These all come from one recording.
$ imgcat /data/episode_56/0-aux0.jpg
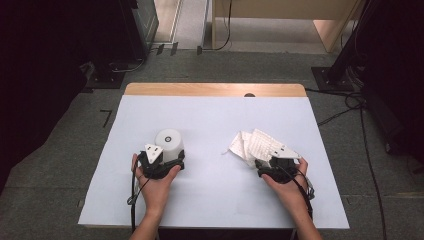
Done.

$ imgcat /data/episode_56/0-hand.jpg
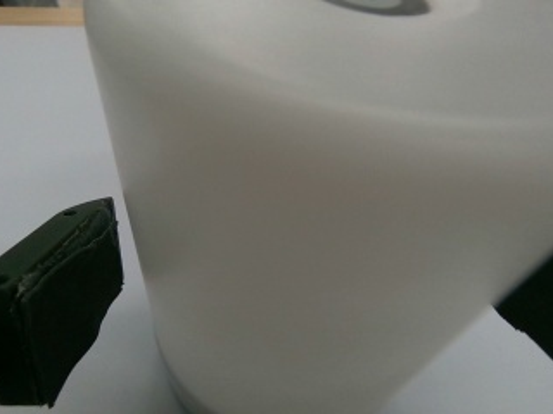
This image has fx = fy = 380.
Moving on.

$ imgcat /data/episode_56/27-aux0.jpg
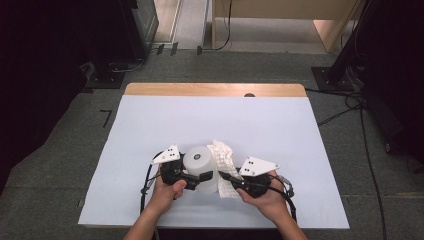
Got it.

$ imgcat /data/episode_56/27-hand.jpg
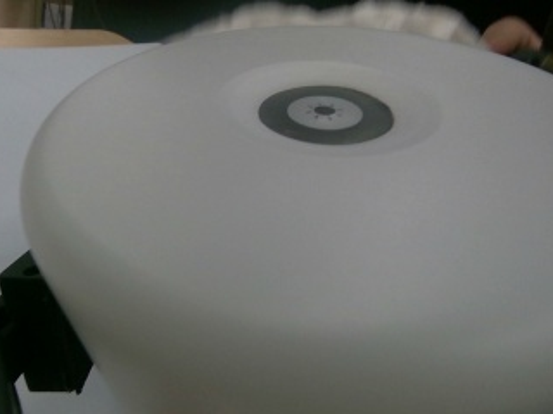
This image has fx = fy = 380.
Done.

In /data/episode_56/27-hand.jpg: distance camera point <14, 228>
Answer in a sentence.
The distance between the lens and point <14, 228> is 7.9 inches.
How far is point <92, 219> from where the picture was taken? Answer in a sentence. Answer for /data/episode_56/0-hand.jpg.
Point <92, 219> has a depth from the camera of 3.1 inches.
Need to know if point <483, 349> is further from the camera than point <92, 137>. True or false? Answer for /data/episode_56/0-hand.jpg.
false
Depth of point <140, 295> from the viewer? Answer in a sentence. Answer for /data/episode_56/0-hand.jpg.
The distance between the lens and point <140, 295> is 6.0 inches.
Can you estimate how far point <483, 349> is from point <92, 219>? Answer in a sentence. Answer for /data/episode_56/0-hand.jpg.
Going straight from point <92, 219> to point <483, 349> covers 6.2 inches.
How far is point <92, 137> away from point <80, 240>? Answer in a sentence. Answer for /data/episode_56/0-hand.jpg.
The 3D distance between point <92, 137> and point <80, 240> comes to 6.4 inches.
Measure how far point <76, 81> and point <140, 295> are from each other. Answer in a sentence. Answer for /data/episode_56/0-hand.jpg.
From point <76, 81> to point <140, 295> it is 6.9 inches.
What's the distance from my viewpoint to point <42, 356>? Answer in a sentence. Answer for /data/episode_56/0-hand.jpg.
The z-distance from the camera to point <42, 356> is 2.5 inches.
